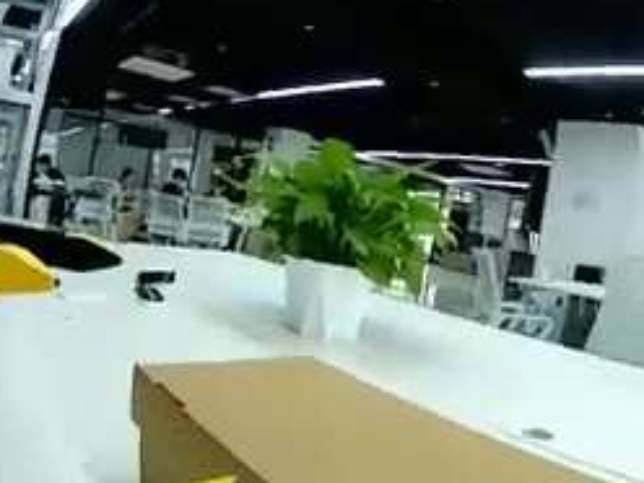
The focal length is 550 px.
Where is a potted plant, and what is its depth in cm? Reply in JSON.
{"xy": [351, 227], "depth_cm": 87.4}
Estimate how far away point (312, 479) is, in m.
0.223
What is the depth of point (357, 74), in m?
5.272
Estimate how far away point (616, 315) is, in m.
1.188
